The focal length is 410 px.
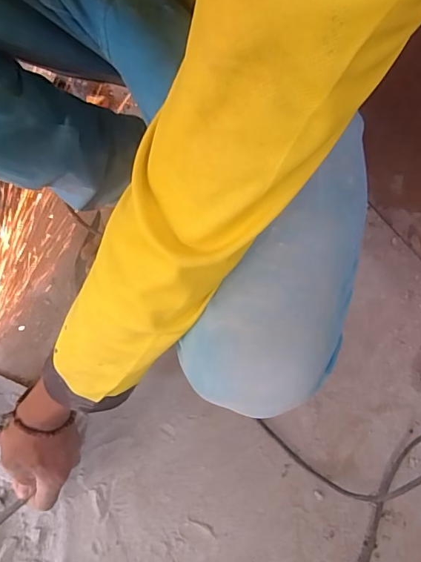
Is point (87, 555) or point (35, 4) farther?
point (87, 555)

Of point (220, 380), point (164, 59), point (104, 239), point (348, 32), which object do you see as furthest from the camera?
point (164, 59)

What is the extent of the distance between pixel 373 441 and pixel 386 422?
0.030 metres

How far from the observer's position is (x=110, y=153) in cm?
46.3

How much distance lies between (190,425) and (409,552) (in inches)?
11.41

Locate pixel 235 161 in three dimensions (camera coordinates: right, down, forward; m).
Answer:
(0.013, -0.055, 0.201)

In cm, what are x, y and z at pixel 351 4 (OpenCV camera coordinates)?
(4.9, -9.3, 14.8)

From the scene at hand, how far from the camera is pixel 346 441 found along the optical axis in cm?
47.3

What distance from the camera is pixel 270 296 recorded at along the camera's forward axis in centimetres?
25.8

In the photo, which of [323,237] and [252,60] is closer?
[252,60]

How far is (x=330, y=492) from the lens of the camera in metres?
0.444

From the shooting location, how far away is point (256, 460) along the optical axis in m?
0.476

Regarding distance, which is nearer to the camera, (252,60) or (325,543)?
(252,60)

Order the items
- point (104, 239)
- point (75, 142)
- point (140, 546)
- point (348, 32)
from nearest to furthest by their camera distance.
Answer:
point (348, 32), point (104, 239), point (75, 142), point (140, 546)

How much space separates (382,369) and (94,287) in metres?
0.392

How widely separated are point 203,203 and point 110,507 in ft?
1.351

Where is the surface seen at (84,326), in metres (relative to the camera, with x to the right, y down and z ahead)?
(-0.091, 0.035, 0.307)

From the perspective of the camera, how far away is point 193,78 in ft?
0.614

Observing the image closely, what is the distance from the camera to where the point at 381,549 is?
42.0cm

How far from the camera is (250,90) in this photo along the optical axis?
0.589 ft

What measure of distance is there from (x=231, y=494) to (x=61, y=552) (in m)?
0.202

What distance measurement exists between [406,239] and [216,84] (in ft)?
1.608

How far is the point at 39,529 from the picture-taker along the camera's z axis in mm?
463
